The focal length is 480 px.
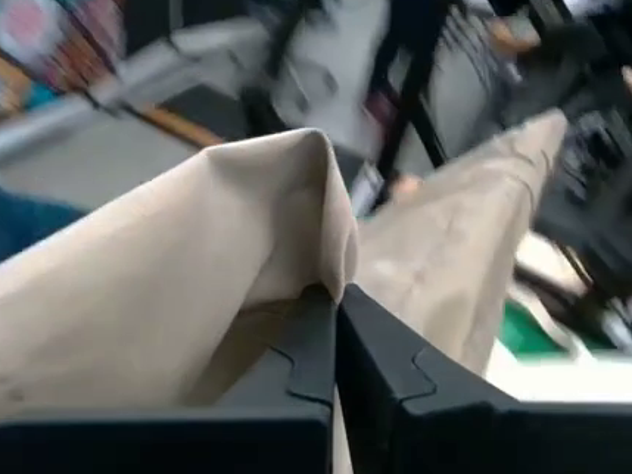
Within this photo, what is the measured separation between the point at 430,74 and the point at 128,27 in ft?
7.71

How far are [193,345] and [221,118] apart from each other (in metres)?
2.67

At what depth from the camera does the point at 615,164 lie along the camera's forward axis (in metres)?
0.39

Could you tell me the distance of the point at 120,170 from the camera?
2.19m

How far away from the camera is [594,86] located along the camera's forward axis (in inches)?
13.58

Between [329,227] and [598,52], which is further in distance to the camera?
[598,52]

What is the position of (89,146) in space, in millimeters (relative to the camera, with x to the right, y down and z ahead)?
(-1131, -451, 2289)

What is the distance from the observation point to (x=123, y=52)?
250.1cm

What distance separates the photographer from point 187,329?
0.396 feet

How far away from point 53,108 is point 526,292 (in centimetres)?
230.3

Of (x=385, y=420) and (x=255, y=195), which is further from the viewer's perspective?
(x=255, y=195)

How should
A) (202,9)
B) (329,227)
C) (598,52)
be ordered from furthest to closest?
1. (202,9)
2. (598,52)
3. (329,227)

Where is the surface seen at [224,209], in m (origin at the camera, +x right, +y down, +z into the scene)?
(-0.023, -0.007, 0.120)

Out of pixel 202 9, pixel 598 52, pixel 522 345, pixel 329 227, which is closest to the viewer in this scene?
pixel 329 227

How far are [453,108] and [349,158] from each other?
0.59 metres

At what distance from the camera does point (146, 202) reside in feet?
0.37

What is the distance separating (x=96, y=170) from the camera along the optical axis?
2164mm

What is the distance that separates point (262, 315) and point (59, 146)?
250.6 cm

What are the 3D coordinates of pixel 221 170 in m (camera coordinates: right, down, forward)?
(-0.024, -0.017, 0.118)

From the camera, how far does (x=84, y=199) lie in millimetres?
2005

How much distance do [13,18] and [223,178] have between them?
2263mm

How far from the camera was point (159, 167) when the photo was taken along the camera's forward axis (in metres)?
2.27

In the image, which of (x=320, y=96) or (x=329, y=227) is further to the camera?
(x=320, y=96)
